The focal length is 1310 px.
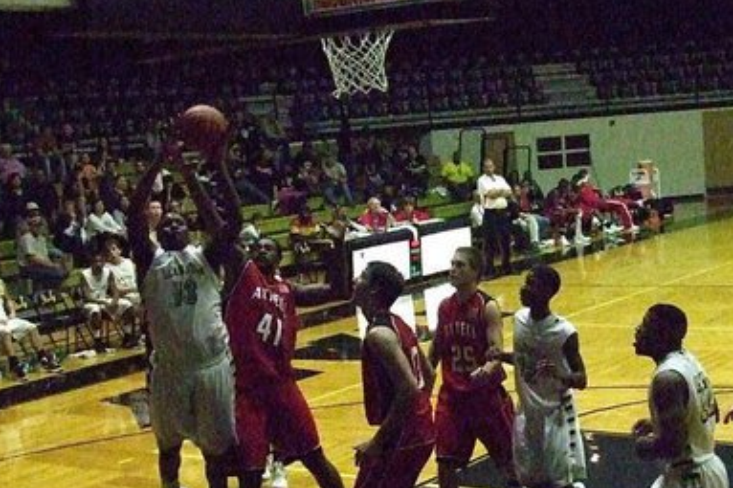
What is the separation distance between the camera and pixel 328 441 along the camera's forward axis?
30.1ft

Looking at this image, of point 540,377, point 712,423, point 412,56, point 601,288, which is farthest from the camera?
point 412,56

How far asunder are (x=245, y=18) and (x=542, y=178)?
23.5 meters

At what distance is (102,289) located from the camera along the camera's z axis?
549 inches

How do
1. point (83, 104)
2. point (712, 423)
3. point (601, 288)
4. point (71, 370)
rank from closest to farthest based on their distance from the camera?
point (712, 423), point (71, 370), point (601, 288), point (83, 104)

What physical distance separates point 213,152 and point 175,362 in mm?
1038

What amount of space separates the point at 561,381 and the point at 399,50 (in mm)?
22002

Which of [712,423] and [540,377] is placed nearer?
[712,423]

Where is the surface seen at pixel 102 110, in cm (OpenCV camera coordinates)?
(-399, -202, 2043)

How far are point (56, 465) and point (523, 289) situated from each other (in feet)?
14.4

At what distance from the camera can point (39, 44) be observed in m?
20.2

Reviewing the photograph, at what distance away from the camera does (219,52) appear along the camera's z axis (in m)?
6.19

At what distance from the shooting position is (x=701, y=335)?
11808 millimetres

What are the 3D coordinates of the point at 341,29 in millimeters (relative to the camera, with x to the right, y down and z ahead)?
(-106, -948, 5903)

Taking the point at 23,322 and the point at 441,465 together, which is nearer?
the point at 441,465

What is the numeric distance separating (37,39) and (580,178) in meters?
9.07

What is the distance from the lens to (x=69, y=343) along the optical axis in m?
13.8

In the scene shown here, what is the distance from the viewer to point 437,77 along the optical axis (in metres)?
28.0

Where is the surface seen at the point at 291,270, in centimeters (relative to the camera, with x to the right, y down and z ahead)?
(-91, 34, 1628)

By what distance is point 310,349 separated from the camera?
13230 mm

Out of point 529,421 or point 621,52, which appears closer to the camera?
point 529,421

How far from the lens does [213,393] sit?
19.7 ft

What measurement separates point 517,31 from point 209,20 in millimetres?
23991
